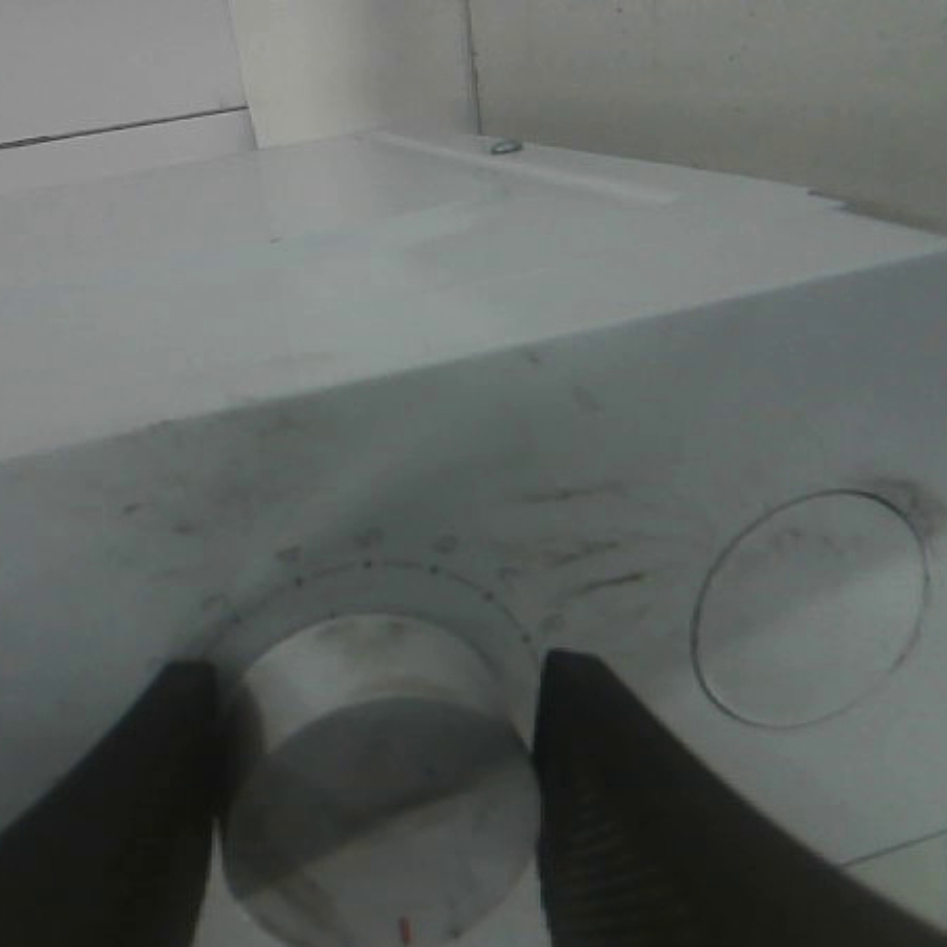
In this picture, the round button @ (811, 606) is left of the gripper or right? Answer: right
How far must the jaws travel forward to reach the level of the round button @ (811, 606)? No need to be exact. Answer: 1in
